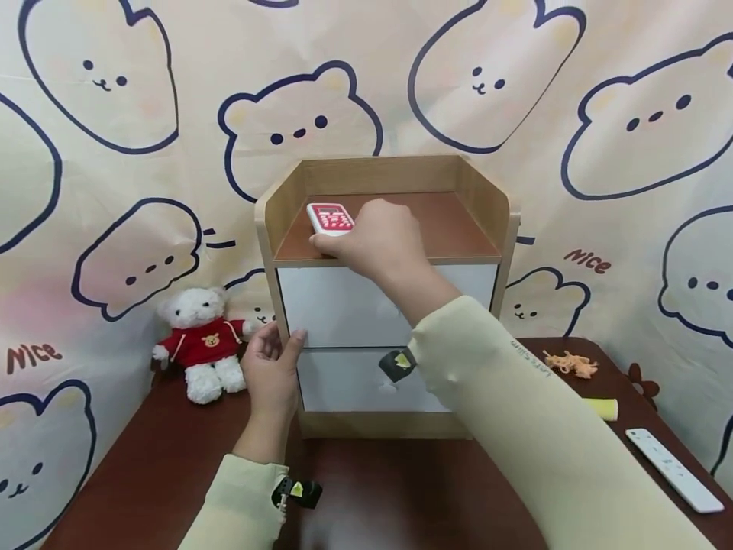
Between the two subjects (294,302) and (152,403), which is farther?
(152,403)

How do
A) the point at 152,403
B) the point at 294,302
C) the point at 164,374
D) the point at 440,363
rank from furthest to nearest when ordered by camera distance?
the point at 164,374 → the point at 152,403 → the point at 294,302 → the point at 440,363

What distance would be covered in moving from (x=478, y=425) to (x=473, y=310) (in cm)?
10.6

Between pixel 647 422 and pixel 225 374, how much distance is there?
79.9 cm

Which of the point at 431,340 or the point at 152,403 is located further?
the point at 152,403

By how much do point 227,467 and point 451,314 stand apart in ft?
1.061

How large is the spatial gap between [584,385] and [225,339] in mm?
751

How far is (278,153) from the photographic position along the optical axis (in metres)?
0.641

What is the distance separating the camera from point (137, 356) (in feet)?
2.318

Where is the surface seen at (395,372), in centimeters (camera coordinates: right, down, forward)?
(2.8, 10.6, 35.6)

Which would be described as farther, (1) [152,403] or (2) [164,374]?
(2) [164,374]

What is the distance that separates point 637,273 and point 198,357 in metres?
0.920

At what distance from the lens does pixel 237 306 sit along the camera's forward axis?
831 millimetres

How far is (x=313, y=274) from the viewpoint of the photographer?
0.455m

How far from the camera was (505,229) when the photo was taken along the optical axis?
0.430 m

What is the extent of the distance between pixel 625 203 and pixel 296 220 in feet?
1.980

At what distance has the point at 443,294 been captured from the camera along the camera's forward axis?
1.105ft

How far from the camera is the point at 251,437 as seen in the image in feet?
1.437

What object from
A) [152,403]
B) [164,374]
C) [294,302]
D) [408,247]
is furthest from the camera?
[164,374]

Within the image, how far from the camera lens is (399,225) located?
0.372 meters

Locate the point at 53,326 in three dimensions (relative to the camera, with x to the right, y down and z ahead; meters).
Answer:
(-0.448, 0.081, 0.514)

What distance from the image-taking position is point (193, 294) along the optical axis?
76.1cm

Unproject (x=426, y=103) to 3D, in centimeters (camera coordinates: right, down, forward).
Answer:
(10.1, -32.1, 61.6)
